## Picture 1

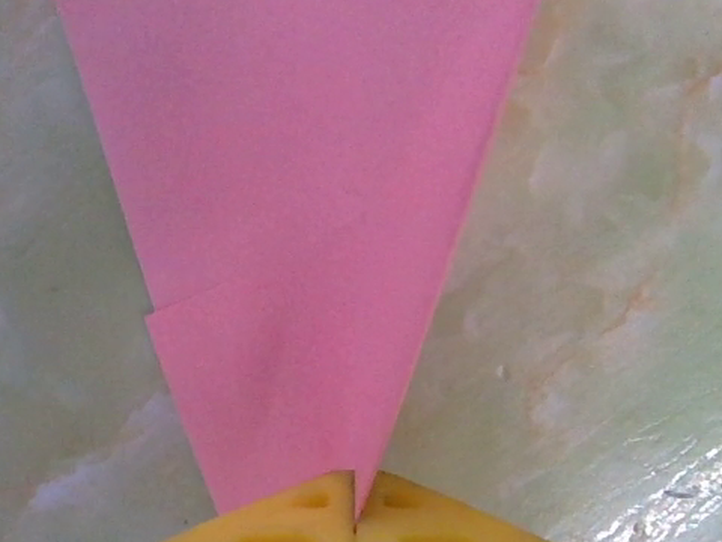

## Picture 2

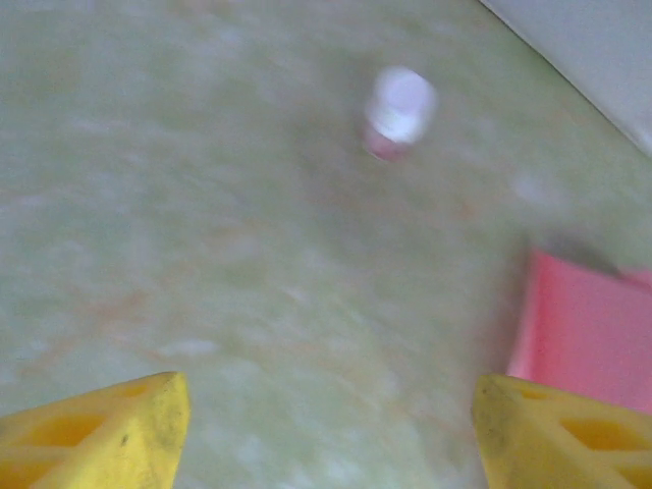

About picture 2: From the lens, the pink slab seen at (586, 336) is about 22.5 cm away.
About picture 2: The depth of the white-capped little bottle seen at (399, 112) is 19.2 cm.
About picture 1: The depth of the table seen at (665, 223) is 10.8 cm.
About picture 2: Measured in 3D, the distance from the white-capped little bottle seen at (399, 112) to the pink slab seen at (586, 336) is 16.5 cm.
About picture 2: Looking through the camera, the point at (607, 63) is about 22.5 cm away.
